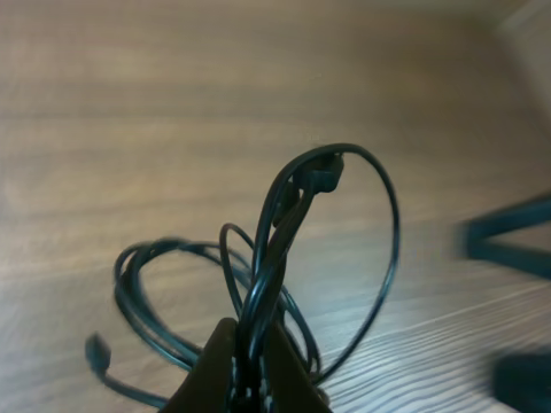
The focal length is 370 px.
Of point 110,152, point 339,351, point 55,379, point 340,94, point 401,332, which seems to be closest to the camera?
point 55,379

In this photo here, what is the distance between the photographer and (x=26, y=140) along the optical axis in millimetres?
325

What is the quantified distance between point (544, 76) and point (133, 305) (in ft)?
2.895

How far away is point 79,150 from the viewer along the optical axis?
0.342 m

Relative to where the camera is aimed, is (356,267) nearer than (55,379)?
No

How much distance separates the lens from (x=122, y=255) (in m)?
0.324

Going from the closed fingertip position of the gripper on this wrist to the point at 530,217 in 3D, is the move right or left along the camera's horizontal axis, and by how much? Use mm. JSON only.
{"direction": "right", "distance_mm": 111}

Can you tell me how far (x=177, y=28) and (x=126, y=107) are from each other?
13.9cm

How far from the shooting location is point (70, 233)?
31.2 centimetres

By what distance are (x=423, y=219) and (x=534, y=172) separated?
30.4 cm

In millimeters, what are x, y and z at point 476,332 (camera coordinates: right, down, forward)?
(246, 154, 468)

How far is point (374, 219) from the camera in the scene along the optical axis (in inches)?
18.33

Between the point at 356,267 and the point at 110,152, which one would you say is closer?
the point at 110,152

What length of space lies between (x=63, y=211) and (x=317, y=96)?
344 mm

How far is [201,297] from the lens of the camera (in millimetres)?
340

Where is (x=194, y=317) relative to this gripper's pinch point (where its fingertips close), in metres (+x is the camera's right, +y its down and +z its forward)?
(-0.066, 0.066, 0.236)

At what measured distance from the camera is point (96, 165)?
34.4cm

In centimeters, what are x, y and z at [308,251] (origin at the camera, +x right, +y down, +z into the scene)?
(3.5, 4.9, 40.7)

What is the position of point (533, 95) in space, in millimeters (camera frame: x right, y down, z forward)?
(509, -219, 764)

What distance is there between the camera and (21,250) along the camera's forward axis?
0.954 feet

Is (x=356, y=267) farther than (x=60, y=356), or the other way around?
(x=356, y=267)

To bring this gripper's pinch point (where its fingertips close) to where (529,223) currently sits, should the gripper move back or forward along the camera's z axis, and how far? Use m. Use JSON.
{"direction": "forward", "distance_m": 0.063}

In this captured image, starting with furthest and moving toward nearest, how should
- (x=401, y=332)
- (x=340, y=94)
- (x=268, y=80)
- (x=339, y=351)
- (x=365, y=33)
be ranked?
(x=365, y=33), (x=340, y=94), (x=268, y=80), (x=401, y=332), (x=339, y=351)

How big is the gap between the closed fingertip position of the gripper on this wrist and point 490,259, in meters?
0.126

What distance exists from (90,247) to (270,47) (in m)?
0.350

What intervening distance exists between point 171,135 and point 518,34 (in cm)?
80.4

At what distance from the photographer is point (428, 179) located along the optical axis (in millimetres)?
537
